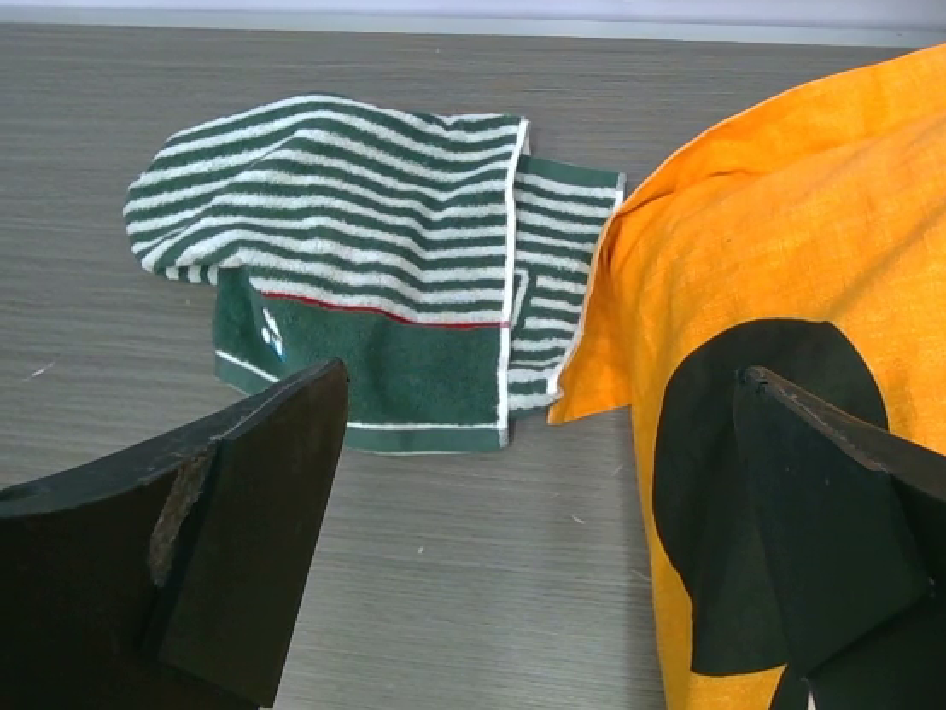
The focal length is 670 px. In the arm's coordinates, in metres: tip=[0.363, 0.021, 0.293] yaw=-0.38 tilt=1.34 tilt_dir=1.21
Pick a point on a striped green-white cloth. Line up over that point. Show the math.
Striped green-white cloth: at (393, 241)
Going straight down, the gripper lands at: (582, 540)
Error right in the image ≈ -0.122 m
Error up in the image ≈ 0.183 m
Image right, in the arm's axes = (cos(yaw), sin(yaw)) = (cos(-0.38), sin(-0.38)) = (0.929, -0.371)
Image up, in the arm's axes = (-sin(yaw), cos(yaw)) = (0.371, 0.929)
Move = error right × image right + error up × image up = -0.122 × (0.929, -0.371) + 0.183 × (0.371, 0.929) = (-0.045, 0.215) m
Target = tip + move = (0.363, 0.021) + (-0.045, 0.215) = (0.318, 0.236) m
Length of the move = √((-0.045)² + 0.215²) = 0.220 m
Lined up before the move (within 0.02 m)? 0.220 ≥ 0.02, so no
